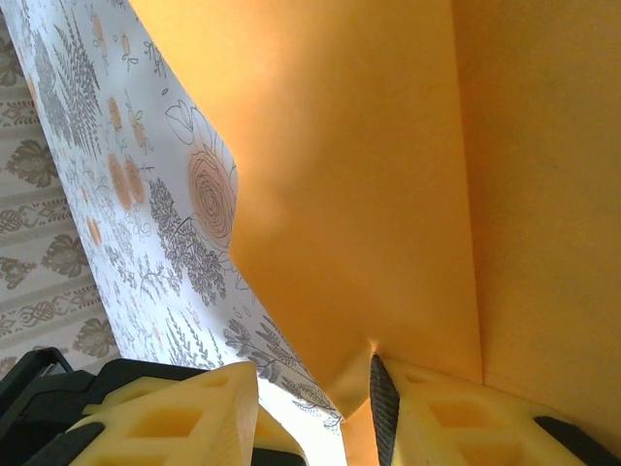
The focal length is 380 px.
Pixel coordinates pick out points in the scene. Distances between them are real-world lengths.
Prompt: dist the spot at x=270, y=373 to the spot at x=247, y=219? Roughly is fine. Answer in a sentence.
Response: The distance separating the spot at x=270, y=373 and the spot at x=247, y=219 is roughly 7 cm.

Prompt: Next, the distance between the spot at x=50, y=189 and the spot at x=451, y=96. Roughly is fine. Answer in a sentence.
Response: The distance of the spot at x=50, y=189 from the spot at x=451, y=96 is about 65 cm.

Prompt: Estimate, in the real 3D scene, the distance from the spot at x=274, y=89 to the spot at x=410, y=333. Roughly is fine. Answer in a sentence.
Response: Going straight from the spot at x=274, y=89 to the spot at x=410, y=333 covers 6 cm.

